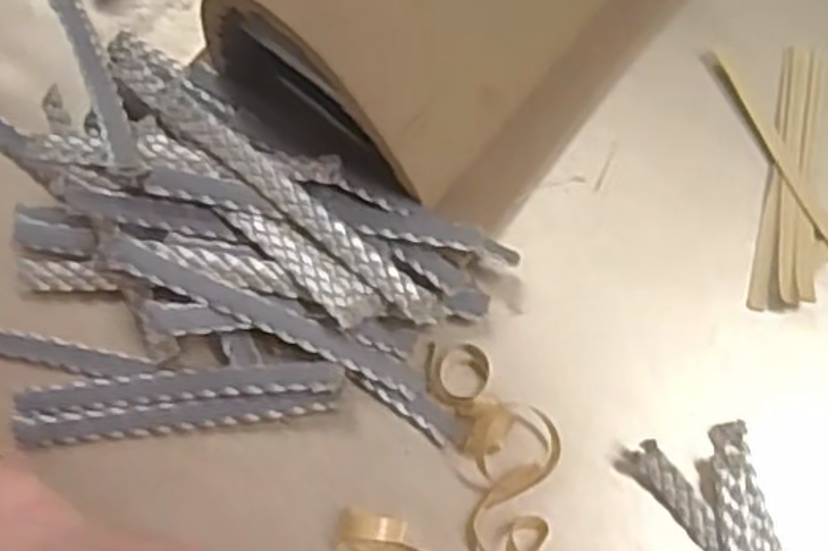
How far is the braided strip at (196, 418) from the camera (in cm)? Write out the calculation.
Endpoints: (13, 432), (335, 410)
Actual size ≈ 13.5 cm
Apparent size = sqrt((335 - 13)^2 + (432 - 410)^2) = 323 px
Focal length ≈ 950 px
Distance = focal length * actual size / apparent size = 950 * 13.5 / 323 = 39.7 cm
